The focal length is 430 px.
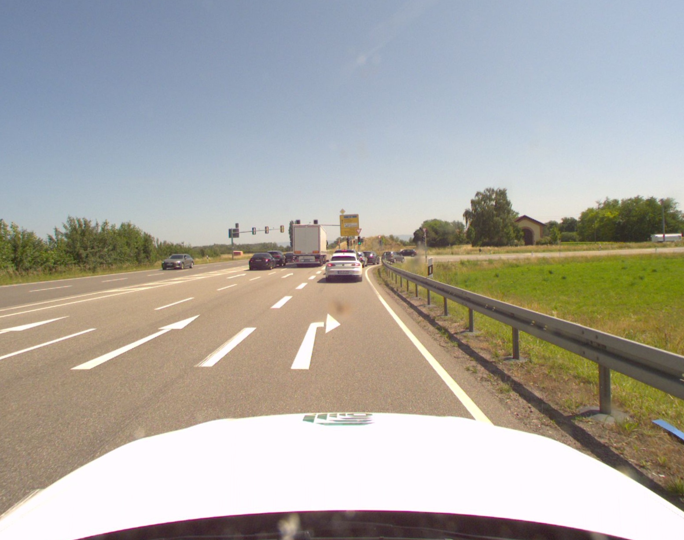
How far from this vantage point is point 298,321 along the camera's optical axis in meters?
9.30

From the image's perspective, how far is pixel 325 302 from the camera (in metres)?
12.9

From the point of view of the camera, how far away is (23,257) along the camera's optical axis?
28.4m

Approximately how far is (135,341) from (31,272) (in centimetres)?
2783

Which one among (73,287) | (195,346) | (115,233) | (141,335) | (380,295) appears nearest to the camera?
(195,346)

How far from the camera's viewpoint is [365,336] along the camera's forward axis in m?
7.70

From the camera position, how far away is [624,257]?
60671 mm

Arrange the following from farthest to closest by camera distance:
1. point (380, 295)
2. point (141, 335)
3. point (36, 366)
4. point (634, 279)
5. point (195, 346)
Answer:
point (634, 279) > point (380, 295) > point (141, 335) > point (195, 346) > point (36, 366)

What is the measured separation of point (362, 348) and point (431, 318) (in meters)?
3.38

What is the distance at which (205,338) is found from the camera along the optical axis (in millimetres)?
7723

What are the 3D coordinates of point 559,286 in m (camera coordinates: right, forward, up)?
(16.43, 32.80, -1.15)

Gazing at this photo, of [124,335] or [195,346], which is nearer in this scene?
[195,346]

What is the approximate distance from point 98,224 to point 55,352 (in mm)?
36658

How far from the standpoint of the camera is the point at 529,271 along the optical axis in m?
48.2

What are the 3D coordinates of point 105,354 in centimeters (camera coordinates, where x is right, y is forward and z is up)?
(-362, 651, -127)

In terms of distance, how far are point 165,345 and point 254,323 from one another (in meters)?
2.27

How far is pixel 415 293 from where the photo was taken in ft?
49.4

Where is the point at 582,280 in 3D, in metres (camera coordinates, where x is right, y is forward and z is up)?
(19.88, 35.93, -0.81)

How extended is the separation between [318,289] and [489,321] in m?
9.49

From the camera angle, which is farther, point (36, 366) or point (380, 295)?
point (380, 295)

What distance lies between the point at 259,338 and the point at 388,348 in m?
2.25

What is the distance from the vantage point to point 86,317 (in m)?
10.5

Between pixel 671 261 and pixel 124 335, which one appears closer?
pixel 124 335
